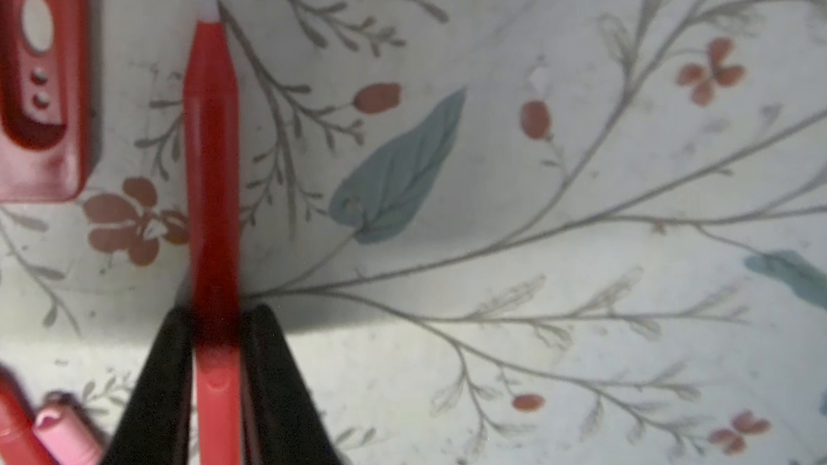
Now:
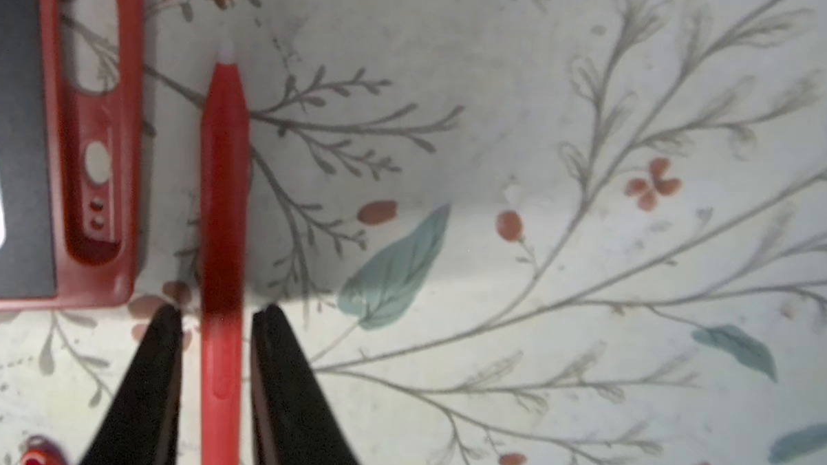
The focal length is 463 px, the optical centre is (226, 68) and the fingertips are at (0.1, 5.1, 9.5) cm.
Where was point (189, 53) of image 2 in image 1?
out of view
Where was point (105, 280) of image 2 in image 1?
[51, 169]
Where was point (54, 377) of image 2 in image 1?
[1, 289]
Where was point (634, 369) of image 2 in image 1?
[674, 300]
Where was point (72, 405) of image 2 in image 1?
[24, 323]
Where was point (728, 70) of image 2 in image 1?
out of view
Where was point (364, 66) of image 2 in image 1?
out of view
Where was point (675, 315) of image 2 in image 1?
[726, 237]
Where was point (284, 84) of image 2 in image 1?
out of view
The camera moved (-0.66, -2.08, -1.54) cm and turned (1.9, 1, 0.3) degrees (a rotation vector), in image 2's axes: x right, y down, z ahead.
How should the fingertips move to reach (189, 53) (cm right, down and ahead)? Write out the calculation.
In image 1: out of view, so can't triangulate
Depth by eye ≈ 8.4 cm
Right of the camera = (x - centre x) · depth / focal length = (189 - 226) · 8.4 / 463 = -0.7 cm
Down from the camera = (y - centre y) · depth / focal length = (53 - 68) · 8.4 / 463 = -0.3 cm
Offset = (right, down, depth) - fingertips = (-0.7, -0.3, 8.4) - (0.1, 5.1, 9.5) = (-0.8, -5.4, -1.1) cm
Between the fingers? no
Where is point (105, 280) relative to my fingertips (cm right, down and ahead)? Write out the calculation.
In image 1: (51, 169)
Lens distortion: small, but non-square pixels can throw off triangulation
Depth by eye ≈ 9.2 cm
Right of the camera ≈ -2.4 cm
Down from the camera ≈ 3.9 cm
Offset = (right, down, depth) - fingertips = (-2.4, 3.9, 9.2) - (0.1, 5.1, 9.5) = (-2.5, -1.2, -0.3) cm
Between the fingers? maybe
